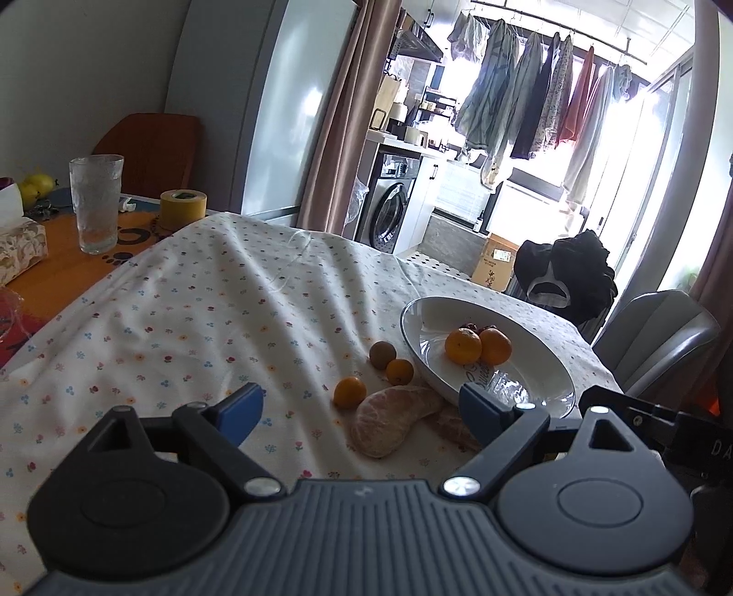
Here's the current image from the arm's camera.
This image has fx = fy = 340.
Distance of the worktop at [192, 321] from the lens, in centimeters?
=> about 30.1 cm
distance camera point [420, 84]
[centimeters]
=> about 244.3 cm
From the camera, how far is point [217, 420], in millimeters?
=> about 97 mm
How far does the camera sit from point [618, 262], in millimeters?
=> about 1295 mm
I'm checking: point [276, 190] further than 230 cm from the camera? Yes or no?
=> no
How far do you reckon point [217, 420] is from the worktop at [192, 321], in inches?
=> about 9.3 in
